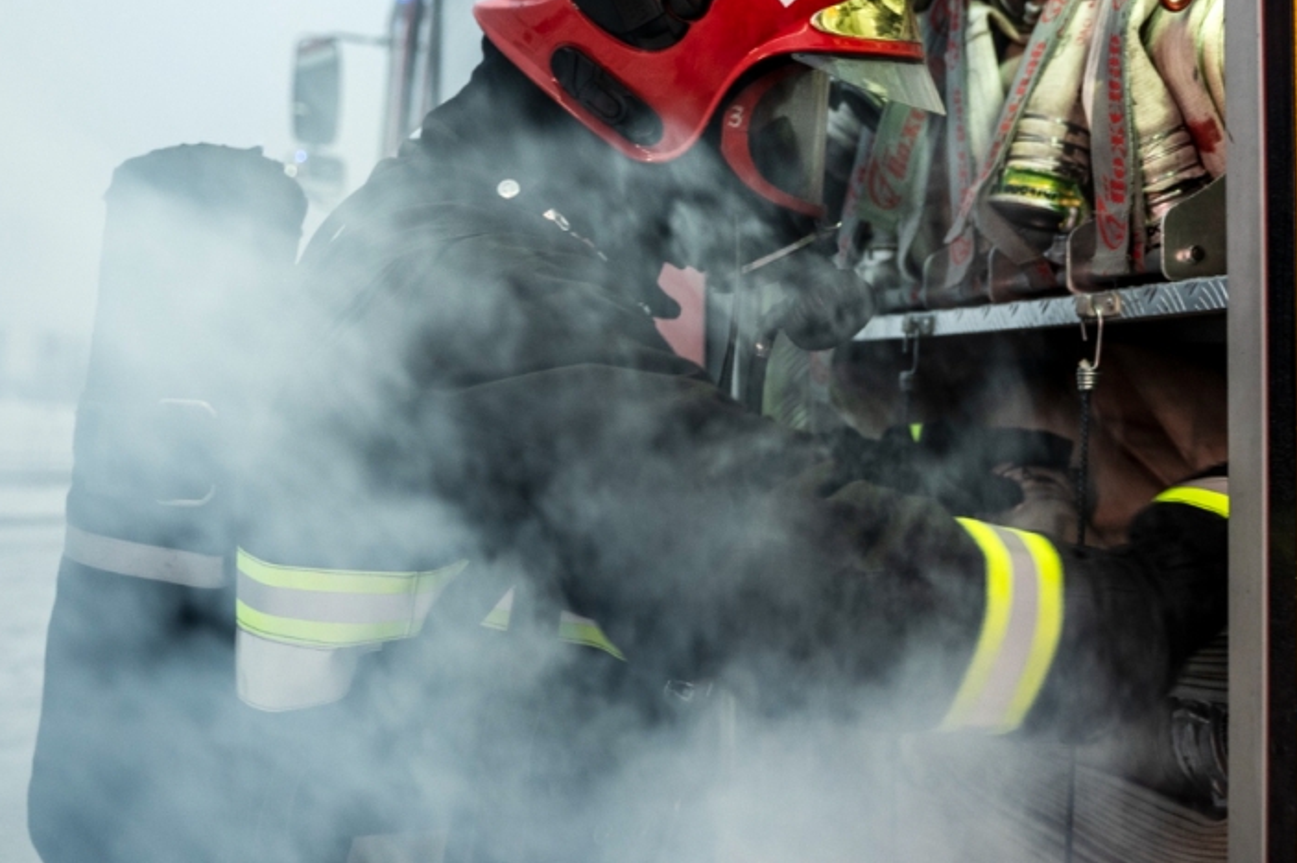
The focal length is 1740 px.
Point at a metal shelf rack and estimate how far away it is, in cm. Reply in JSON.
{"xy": [1056, 312], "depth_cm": 131.2}
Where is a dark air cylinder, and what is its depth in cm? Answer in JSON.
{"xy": [155, 526], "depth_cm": 115.7}
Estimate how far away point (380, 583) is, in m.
1.033
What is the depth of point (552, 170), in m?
1.240
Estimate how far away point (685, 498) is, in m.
0.967
